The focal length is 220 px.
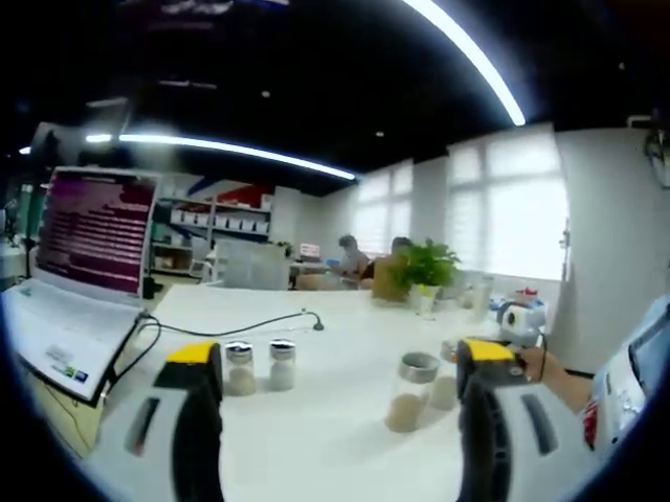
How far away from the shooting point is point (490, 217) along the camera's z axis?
2.139 meters

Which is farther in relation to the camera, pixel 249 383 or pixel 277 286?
pixel 277 286

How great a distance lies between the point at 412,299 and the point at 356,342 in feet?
1.956

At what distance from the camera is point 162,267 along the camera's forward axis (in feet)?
12.328

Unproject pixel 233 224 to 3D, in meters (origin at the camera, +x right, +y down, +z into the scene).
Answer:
(-2.486, -0.558, 4.645)

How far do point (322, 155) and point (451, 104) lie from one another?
253.6cm

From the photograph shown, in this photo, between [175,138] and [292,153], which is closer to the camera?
[175,138]

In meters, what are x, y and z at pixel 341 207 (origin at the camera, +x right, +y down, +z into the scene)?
(0.030, -0.982, 5.214)

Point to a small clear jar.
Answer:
[408, 391]

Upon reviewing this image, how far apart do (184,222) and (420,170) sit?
16.355 feet

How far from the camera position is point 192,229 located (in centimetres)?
419.7

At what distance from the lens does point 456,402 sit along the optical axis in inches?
11.16

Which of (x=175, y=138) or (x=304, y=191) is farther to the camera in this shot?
(x=304, y=191)

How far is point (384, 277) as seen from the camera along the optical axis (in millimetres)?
1252

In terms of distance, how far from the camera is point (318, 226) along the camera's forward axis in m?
5.881

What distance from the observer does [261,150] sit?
330.2 centimetres

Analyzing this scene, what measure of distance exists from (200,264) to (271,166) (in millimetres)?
2996

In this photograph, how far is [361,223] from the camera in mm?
4463
